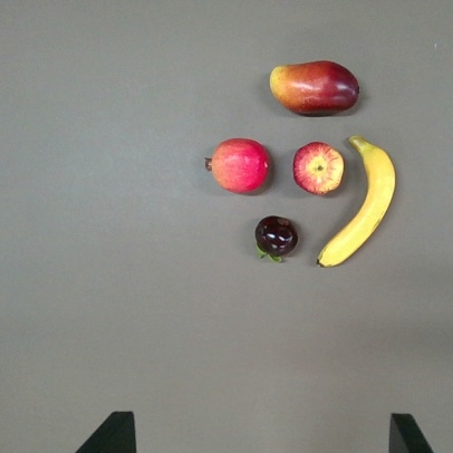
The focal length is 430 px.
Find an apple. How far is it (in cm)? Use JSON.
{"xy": [319, 164], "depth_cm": 57.5}
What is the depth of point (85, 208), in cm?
67.1
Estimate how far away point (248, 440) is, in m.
0.709
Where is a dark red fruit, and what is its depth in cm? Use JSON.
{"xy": [277, 234], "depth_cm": 60.4}
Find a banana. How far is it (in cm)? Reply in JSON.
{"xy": [350, 237], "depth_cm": 61.4}
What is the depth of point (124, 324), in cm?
69.5
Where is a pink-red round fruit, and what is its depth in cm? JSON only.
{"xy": [237, 164], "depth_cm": 57.6}
